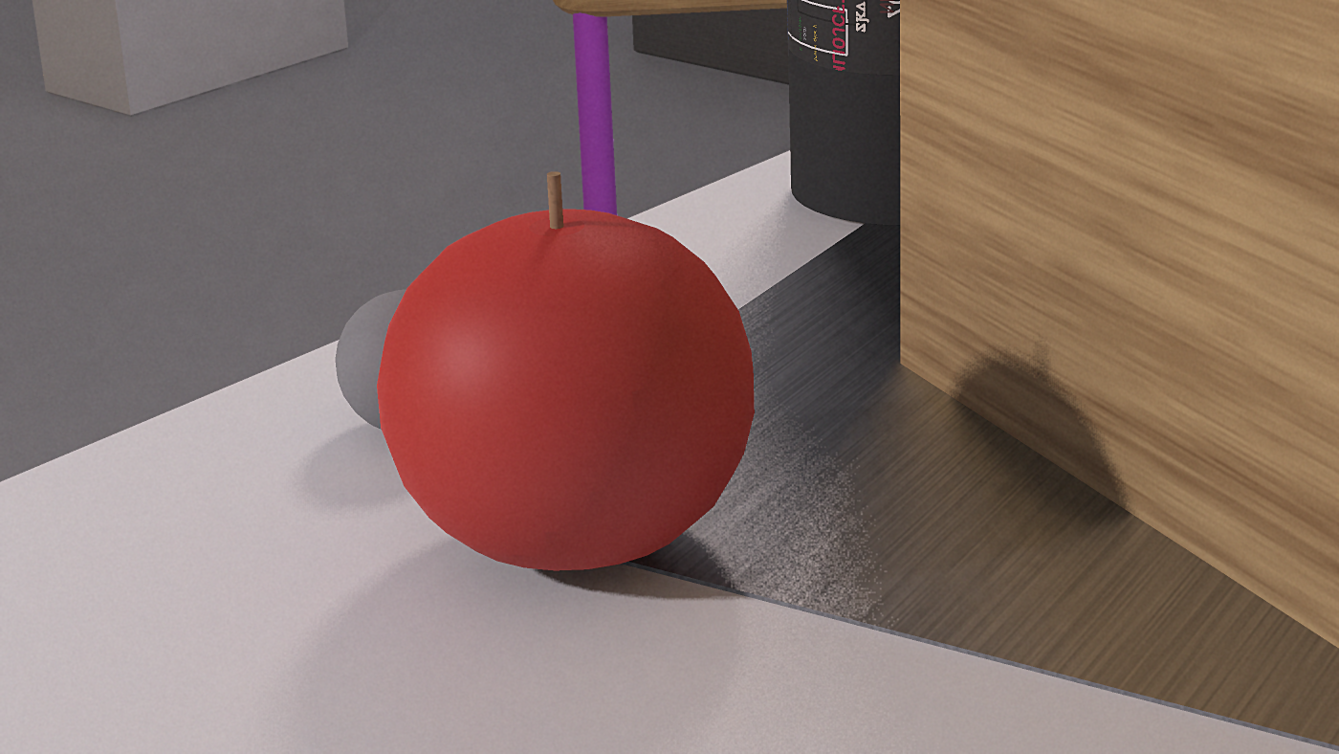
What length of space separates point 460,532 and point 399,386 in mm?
29

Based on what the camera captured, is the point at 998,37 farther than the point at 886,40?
No

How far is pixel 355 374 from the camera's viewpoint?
505mm

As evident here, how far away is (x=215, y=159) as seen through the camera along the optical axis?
304.3cm

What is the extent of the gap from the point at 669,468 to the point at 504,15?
10.622 feet

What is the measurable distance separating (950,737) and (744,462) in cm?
11.0

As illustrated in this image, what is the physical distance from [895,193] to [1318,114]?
22.8 cm

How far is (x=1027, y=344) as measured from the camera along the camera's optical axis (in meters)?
0.49

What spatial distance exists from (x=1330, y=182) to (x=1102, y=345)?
7.9cm

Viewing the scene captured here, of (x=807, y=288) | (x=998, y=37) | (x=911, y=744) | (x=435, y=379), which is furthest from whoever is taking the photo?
(x=807, y=288)

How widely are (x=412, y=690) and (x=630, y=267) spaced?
0.276 ft

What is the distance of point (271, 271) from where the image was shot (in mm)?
2677

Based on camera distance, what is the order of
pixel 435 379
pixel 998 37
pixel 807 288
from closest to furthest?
pixel 435 379
pixel 998 37
pixel 807 288

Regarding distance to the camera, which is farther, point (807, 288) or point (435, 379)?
point (807, 288)

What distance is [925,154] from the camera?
0.51 meters

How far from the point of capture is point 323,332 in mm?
2509

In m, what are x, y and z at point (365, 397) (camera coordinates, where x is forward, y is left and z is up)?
(0.506, 0.063, -0.004)

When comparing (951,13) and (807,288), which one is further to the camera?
(807,288)

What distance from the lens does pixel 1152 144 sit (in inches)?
17.32

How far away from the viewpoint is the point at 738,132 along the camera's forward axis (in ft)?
10.04

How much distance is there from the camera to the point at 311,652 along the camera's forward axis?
1.434 ft

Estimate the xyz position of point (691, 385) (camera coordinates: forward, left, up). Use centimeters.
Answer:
(43.0, -0.4, -0.1)

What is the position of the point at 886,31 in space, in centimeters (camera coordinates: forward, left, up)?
(60.3, -5.4, 8.6)
